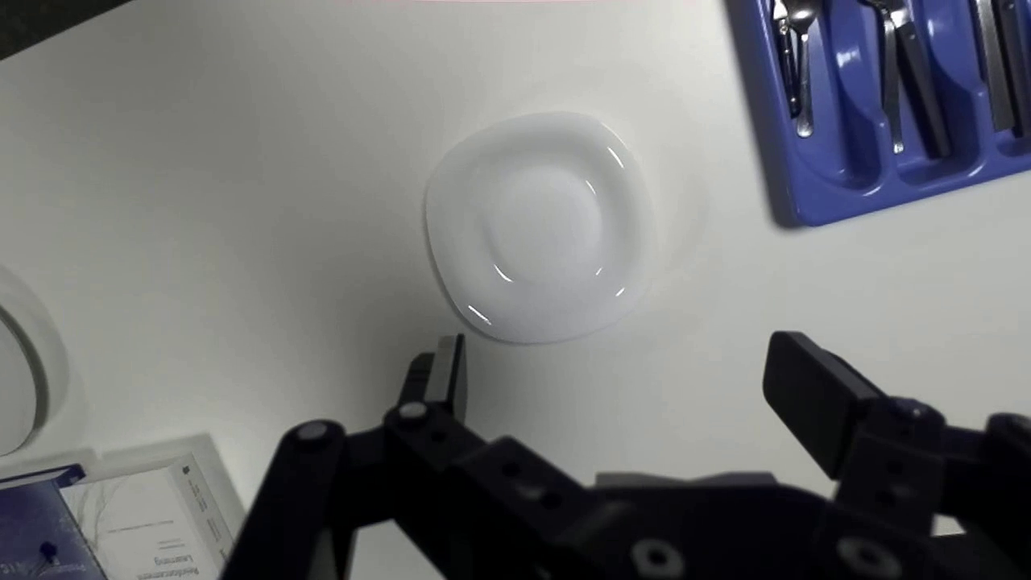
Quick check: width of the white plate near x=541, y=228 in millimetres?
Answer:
225 millimeters.
